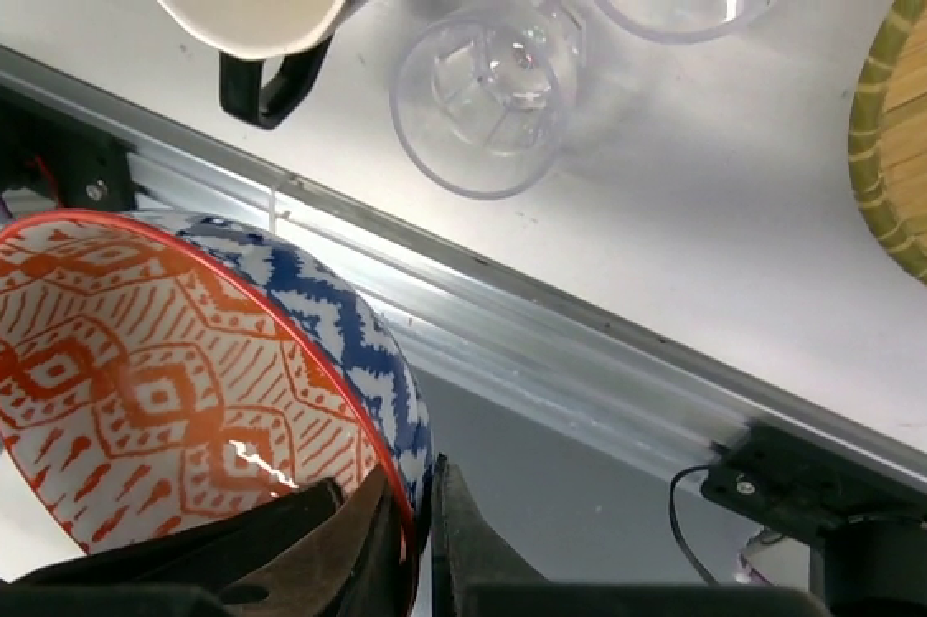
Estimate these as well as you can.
Suppose a camera move to centre the mug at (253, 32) is too large. Which side of centre will the mug end up on, right or left? Answer: Right.
To hide the mug, which half of the photo should you cover, the right or left? Answer: Left.
Does the bowl at (175, 367) fall inside the right half of the frame? Answer: No.
